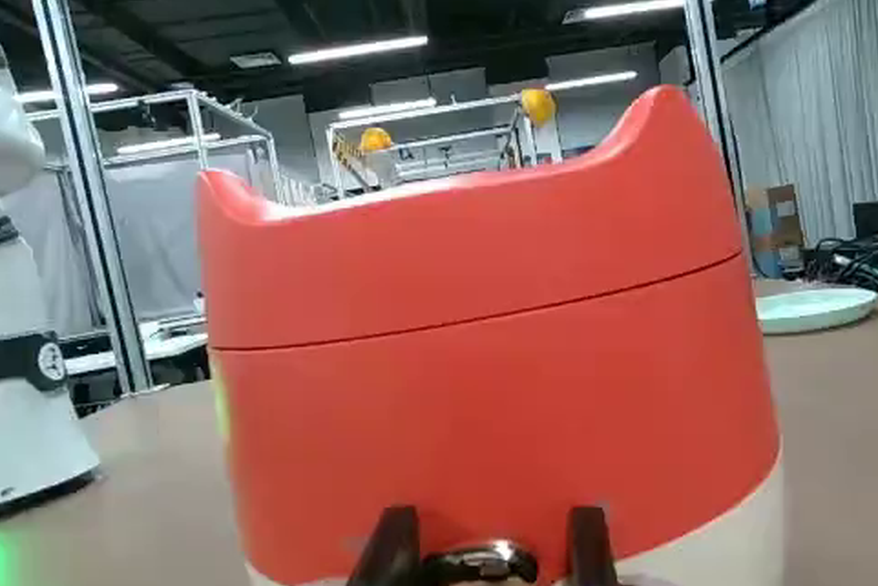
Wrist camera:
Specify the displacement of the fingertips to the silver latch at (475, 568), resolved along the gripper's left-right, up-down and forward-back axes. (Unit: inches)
0.2 inches to the left, 0.2 inches down and 0.2 inches back to get there.
